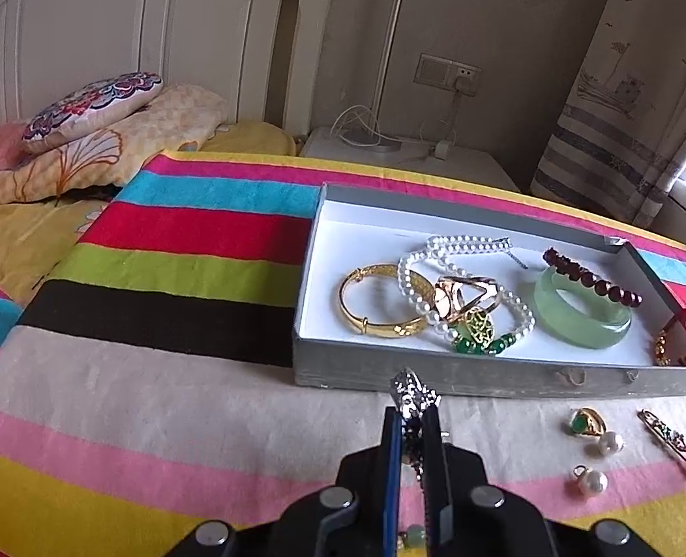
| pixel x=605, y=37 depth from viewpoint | 65.9cm. |
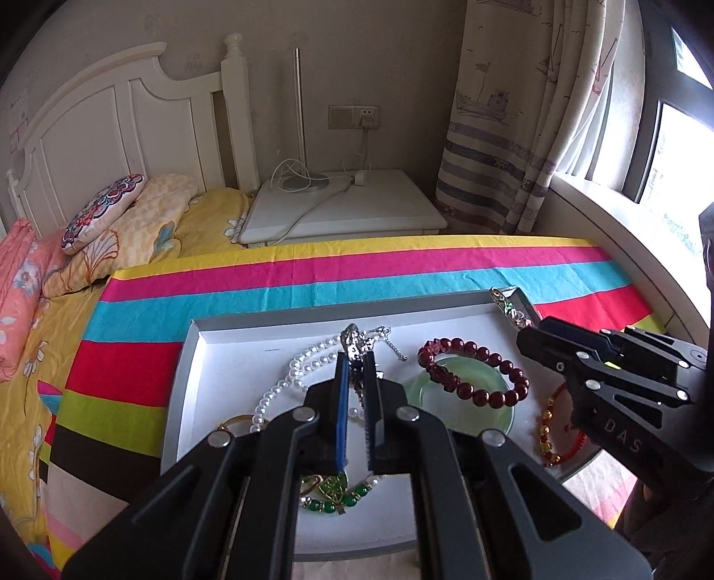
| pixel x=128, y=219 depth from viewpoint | 56.2cm. |
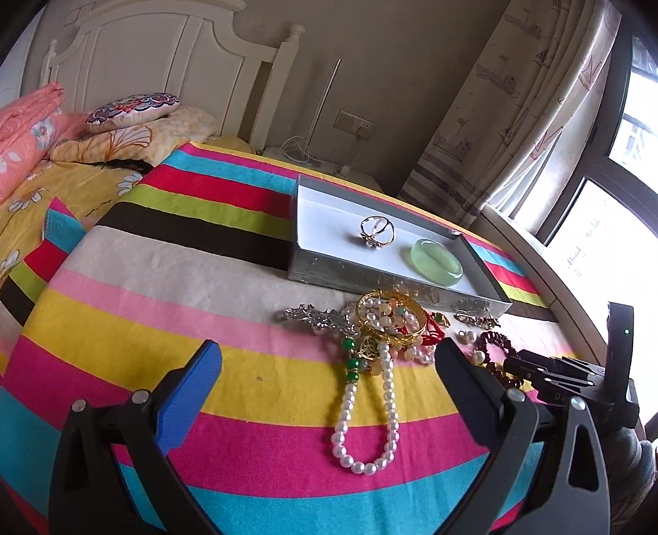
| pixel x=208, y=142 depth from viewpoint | 81.8cm. |
